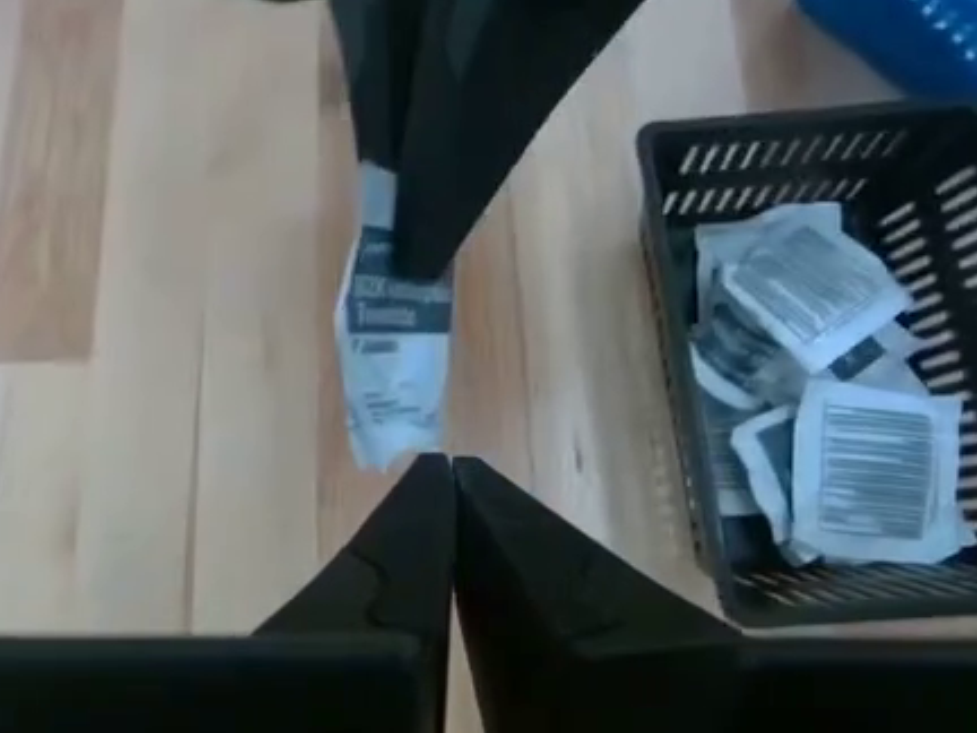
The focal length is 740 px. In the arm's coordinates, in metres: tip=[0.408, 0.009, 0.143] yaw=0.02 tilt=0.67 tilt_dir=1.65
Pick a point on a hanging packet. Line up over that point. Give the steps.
Hanging packet: at (396, 356)
Spot straight below the gripper: (433, 543)
Error right in the image ~ -0.008 m
Error up in the image ~ 0.025 m
Image right, in the arm's axes = (cos(yaw), sin(yaw)) = (cos(0.02), sin(0.02)) = (1.000, 0.020)
Image up, in the arm's axes = (-sin(yaw), cos(yaw)) = (-0.020, 1.000)
Move = error right * image right + error up * image up = -0.008 * (1.000, 0.020) + 0.025 * (-0.020, 1.000) = (-0.009, 0.025) m
New position = tip + move = (0.408, 0.009) + (-0.009, 0.025) = (0.399, 0.034) m
Length of the move = sqrt((-0.009)**2 + 0.025**2) = 0.027 m
Lined up before the move (within 0.02 m)? 0.027 >= 0.02, so no
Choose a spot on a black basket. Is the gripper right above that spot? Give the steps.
Black basket: at (946, 288)
Spot straight below the gripper: (433, 543)
Error right in the image ~ 0.172 m
Error up in the image ~ 0.081 m
Image right, in the arm's axes = (cos(yaw), sin(yaw)) = (cos(0.02), sin(0.02)) = (1.000, 0.020)
Image up, in the arm's axes = (-sin(yaw), cos(yaw)) = (-0.020, 1.000)
Move = error right * image right + error up * image up = 0.172 * (1.000, 0.020) + 0.081 * (-0.020, 1.000) = (0.170, 0.084) m
New position = tip + move = (0.408, 0.009) + (0.170, 0.084) = (0.578, 0.093) m
Length of the move = sqrt(0.170**2 + 0.084**2) = 0.190 m
Lined up (within 0.02 m)? 0.190 >= 0.02, so no
